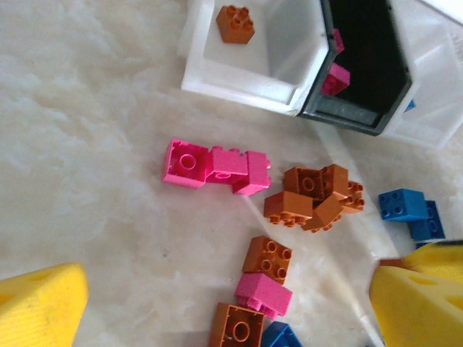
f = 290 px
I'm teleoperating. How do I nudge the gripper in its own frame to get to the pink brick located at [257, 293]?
2.1cm right; 9.7cm down; 8.0cm forward.
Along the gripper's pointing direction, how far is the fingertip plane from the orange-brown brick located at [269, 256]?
11.3cm.
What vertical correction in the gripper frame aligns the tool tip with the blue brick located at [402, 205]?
9.7cm down.
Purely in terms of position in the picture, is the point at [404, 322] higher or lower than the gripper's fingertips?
Lower.
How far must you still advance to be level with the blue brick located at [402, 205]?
20.2cm.
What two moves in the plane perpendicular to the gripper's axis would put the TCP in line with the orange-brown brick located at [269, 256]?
3.4cm right; 9.2cm down.
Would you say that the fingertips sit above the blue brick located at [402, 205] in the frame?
No.
